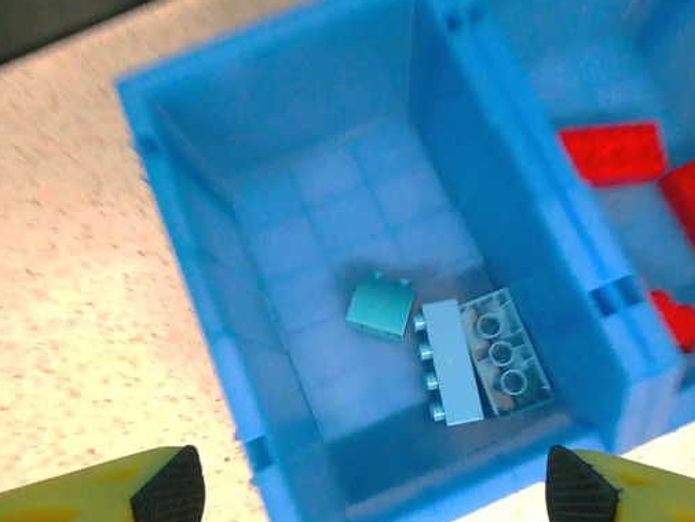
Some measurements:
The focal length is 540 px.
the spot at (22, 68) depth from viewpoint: 14.9 in
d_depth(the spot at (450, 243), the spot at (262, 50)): 3.0 in
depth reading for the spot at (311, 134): 12.5 in
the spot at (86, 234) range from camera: 13.5 in
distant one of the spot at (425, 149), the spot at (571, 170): the spot at (425, 149)
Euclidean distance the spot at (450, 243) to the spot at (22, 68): 12.4 in
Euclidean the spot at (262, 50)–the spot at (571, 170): 5.7 in
